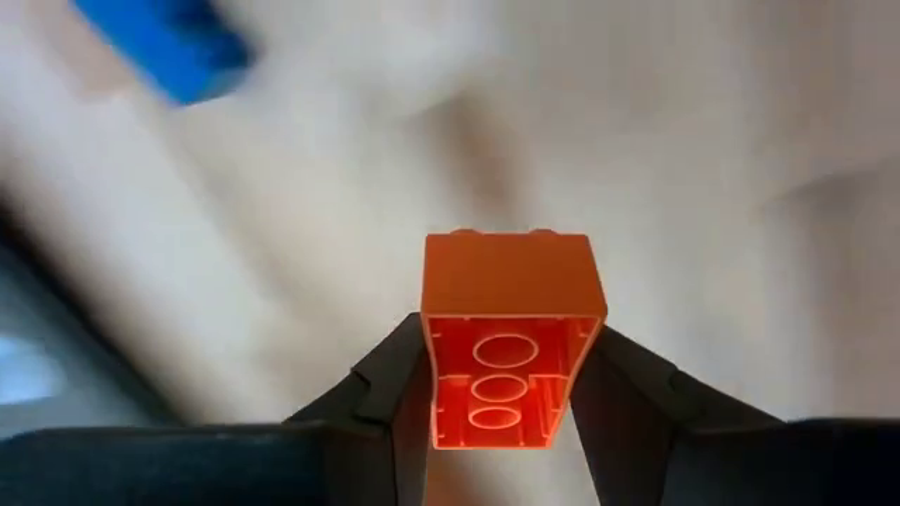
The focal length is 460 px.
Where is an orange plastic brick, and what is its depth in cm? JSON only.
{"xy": [513, 302], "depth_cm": 7.5}
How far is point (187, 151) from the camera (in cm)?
18.7
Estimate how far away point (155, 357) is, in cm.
24.1
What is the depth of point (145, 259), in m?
0.213
